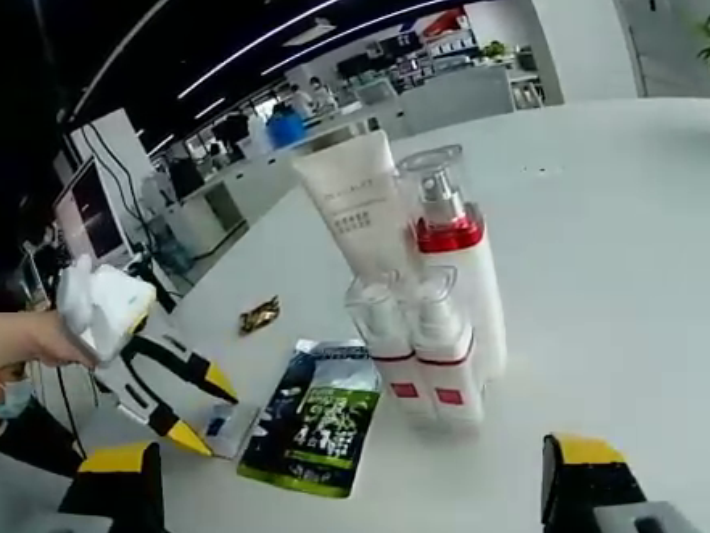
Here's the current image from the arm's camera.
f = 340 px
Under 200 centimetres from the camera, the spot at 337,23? No.
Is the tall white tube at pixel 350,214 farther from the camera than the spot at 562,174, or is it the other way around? The spot at 562,174.
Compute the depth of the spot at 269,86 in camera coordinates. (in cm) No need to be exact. 477 centimetres.
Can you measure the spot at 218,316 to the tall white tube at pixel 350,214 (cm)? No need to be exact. 39 centimetres.
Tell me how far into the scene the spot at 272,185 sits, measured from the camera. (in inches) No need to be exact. 111 inches.
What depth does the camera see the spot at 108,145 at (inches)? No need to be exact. 126 inches.
